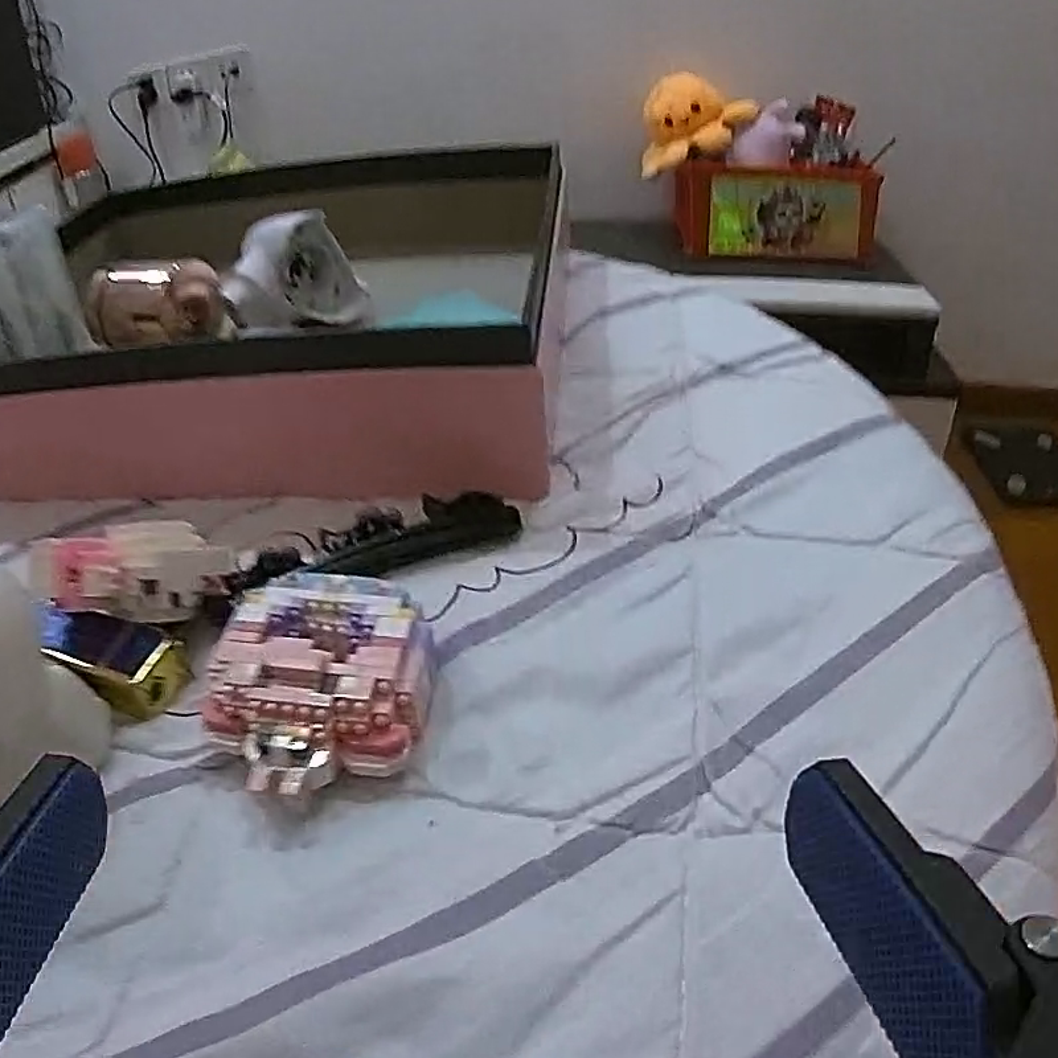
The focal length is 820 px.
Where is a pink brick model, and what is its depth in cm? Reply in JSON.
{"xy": [325, 676], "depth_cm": 17.2}
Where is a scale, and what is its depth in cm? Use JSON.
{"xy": [1026, 464], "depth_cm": 126.6}
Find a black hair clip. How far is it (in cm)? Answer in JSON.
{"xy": [431, 524], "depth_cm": 22.6}
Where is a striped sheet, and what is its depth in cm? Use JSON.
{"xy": [590, 954], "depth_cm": 13.4}
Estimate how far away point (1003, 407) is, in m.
1.417
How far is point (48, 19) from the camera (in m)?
1.162
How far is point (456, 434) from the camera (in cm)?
23.5
